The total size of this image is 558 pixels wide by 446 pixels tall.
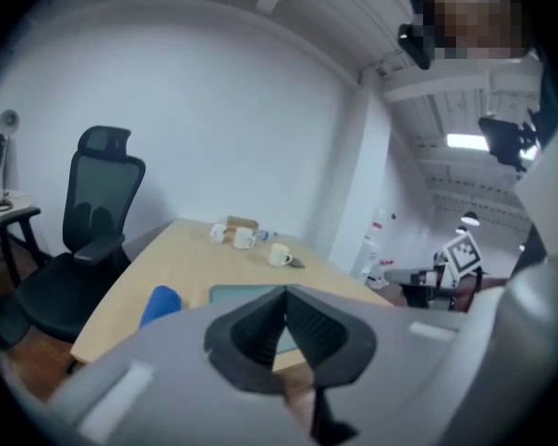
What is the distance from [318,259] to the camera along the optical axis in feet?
3.08

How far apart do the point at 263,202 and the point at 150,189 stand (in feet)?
2.87

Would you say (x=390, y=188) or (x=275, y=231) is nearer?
(x=275, y=231)

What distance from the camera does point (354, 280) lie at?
71.7cm

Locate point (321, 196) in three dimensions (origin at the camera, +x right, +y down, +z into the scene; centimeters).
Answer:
(42.8, -26.2, 135.7)

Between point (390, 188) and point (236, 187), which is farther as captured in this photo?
point (390, 188)

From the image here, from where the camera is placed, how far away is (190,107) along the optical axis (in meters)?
0.72

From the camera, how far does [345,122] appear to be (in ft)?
4.10

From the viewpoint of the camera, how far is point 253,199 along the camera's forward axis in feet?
3.62

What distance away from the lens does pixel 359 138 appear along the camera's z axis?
1.13 m

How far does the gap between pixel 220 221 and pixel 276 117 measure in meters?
0.96

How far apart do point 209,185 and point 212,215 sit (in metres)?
0.23

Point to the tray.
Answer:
(239,294)

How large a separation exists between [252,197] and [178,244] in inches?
25.70

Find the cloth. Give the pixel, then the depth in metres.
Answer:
(161, 304), 0.228 metres

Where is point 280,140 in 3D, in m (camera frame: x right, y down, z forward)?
(0.013, -0.682, 1.052)

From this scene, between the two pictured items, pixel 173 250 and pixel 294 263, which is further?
pixel 294 263

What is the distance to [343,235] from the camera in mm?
1273

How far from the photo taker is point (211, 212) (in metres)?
1.00
